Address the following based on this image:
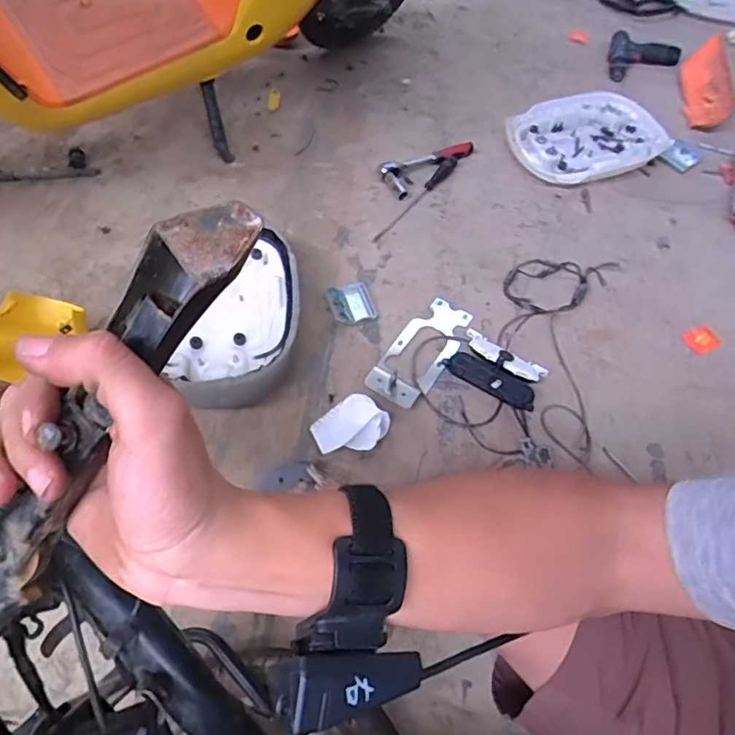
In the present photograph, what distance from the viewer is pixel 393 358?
0.975 m

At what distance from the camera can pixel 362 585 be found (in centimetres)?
24.6

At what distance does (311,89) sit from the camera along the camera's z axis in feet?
4.775

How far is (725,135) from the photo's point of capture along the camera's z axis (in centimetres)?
146.7

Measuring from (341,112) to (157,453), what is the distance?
141.3 centimetres

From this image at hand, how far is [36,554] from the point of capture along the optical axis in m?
0.252

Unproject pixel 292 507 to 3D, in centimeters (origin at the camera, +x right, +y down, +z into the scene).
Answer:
(-3.4, 6.3, 24.6)

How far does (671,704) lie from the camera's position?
334mm

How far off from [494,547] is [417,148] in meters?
1.289

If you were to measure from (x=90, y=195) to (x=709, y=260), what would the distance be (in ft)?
4.371

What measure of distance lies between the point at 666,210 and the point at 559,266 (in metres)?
0.385

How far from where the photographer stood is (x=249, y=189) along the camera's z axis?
1.186 metres

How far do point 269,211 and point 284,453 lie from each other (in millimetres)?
567

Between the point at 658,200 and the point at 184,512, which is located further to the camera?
the point at 658,200

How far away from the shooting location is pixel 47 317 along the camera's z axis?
2.906 ft

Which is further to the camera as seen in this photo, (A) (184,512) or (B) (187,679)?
(B) (187,679)

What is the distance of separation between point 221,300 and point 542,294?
611mm

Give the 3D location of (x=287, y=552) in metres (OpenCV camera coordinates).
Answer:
(-0.035, 0.081, 0.241)

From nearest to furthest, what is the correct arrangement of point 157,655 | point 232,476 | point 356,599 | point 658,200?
point 356,599, point 157,655, point 232,476, point 658,200

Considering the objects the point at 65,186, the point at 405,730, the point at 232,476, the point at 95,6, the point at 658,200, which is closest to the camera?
the point at 405,730

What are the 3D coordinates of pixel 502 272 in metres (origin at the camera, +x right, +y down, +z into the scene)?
(0.274, -0.193, 1.118)

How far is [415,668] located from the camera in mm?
273
